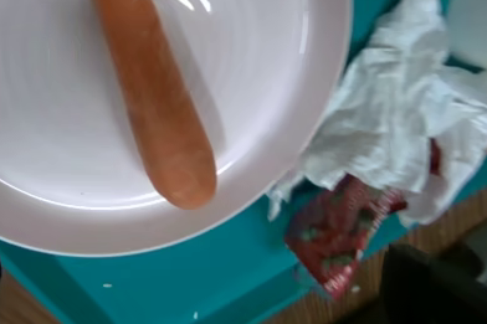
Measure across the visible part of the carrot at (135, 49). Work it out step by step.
Physical span ≈ 2.3 cm
Edges: (111, 58), (167, 39)
Apparent span = √((167 - 111)² + (58 - 39)²) = 59 px
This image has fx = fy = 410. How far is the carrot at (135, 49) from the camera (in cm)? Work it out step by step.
Distance = focal length · physical span / apparent span = 410 · 2.3 / 59 = 16.0 cm
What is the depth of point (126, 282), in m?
0.234
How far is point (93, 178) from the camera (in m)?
0.194
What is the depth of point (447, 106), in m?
0.223
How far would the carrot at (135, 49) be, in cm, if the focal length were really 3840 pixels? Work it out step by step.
Distance = focal length · physical span / apparent span = 3840 · 2.3 / 59 = 149.7 cm
